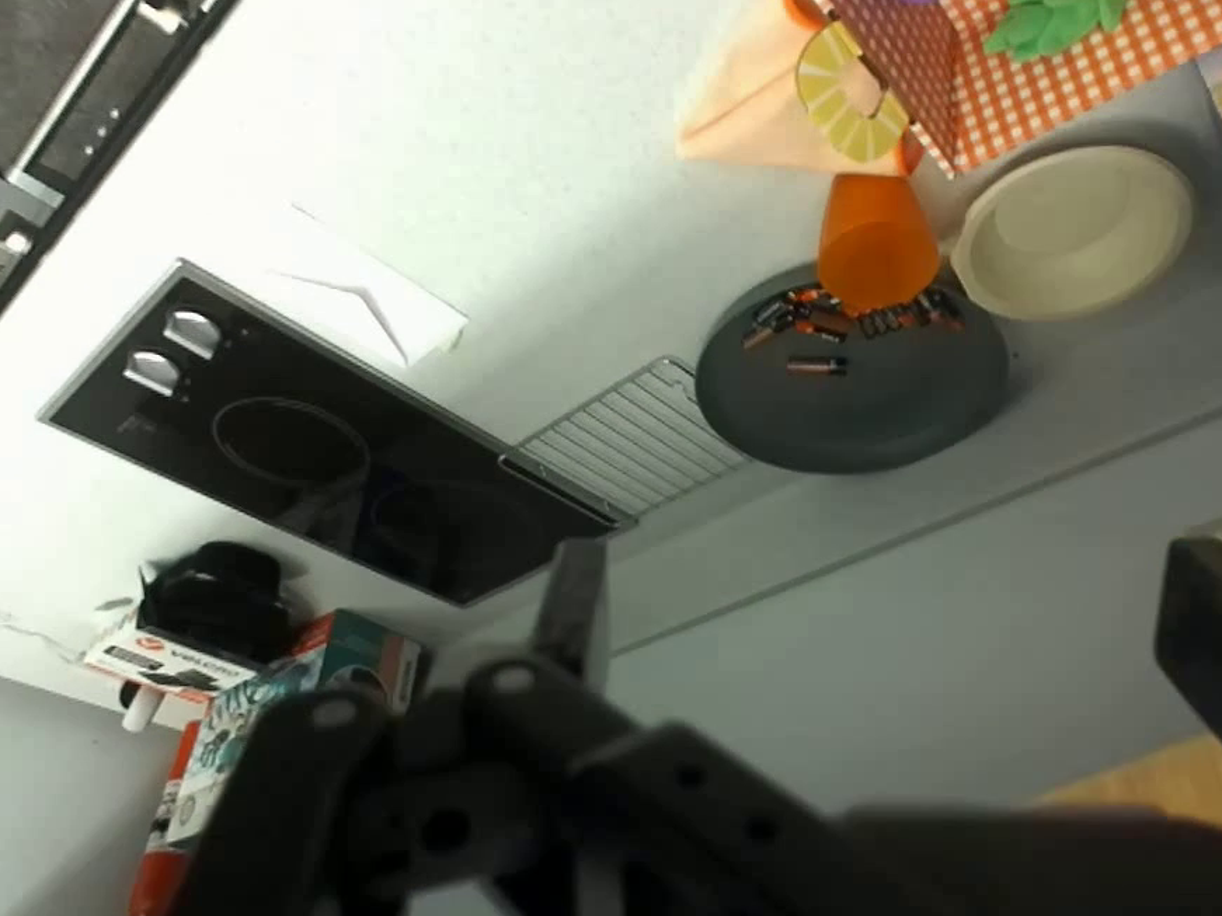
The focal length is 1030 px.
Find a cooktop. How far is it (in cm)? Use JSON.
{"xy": [215, 394], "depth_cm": 92.7}
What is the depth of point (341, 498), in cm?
106.6
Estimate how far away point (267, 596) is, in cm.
120.7
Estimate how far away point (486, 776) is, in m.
0.111
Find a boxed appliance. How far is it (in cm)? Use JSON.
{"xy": [352, 654], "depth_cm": 126.1}
